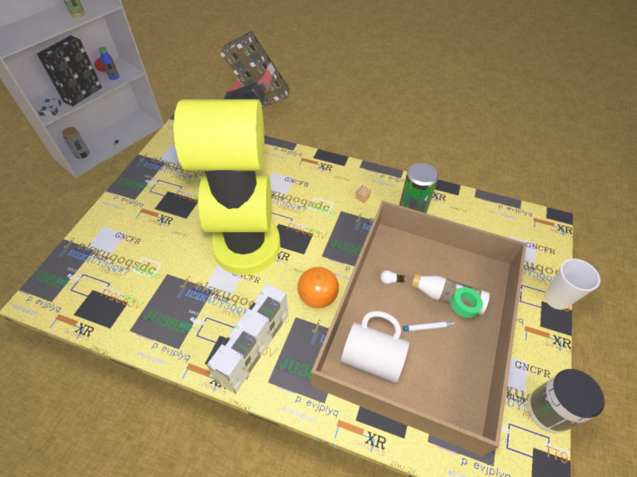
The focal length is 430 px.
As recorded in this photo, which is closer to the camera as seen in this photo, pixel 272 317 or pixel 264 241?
pixel 272 317

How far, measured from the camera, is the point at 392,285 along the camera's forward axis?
2.881 feet

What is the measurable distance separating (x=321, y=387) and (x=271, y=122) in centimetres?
176.3

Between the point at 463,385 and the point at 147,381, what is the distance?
110.9 centimetres

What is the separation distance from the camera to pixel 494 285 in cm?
88.1

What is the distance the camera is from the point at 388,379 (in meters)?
0.728

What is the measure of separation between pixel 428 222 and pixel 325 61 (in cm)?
199.2

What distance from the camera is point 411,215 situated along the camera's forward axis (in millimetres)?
911

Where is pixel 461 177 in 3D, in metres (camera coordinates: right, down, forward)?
(0.677, -0.288, 2.036)

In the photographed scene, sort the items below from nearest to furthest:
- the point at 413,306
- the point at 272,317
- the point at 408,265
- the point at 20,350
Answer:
the point at 272,317, the point at 413,306, the point at 408,265, the point at 20,350

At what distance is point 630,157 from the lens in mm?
2129

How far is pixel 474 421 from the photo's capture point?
28.53 inches

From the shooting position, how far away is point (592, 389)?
653mm

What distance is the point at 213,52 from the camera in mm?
2641

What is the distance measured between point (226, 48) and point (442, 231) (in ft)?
2.203

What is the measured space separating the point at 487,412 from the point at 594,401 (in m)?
0.160

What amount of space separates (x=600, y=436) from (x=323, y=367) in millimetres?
1140

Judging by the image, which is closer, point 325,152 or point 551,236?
point 551,236

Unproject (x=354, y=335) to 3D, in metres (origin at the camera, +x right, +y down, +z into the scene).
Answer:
(0.062, 0.165, 0.734)

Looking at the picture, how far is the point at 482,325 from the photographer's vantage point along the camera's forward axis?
2.718 feet

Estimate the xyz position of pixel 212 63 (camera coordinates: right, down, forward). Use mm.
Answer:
(-635, -1045, 2571)

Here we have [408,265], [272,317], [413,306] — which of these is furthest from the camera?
[408,265]

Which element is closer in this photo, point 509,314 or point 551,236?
point 509,314
